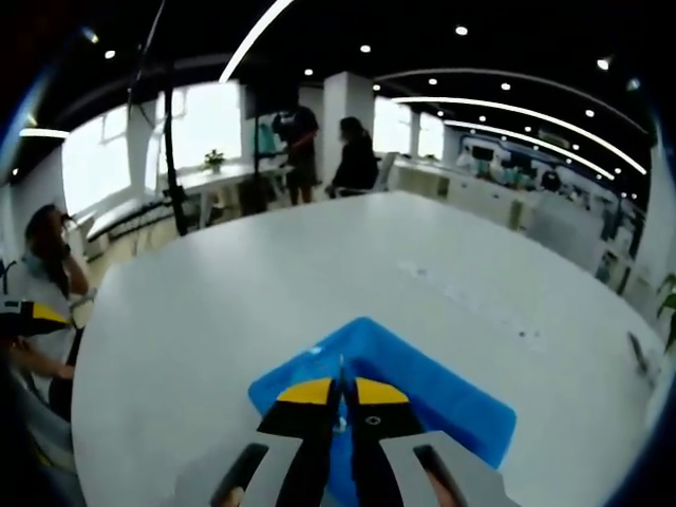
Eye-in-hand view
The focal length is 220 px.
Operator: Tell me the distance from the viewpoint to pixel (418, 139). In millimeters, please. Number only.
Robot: 4883
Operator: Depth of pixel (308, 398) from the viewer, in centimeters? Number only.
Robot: 8.3
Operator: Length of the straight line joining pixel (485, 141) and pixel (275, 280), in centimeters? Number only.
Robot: 640.6
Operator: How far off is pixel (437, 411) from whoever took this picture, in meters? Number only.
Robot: 0.157
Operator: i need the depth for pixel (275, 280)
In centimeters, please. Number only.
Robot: 34.4
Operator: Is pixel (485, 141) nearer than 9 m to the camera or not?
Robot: yes
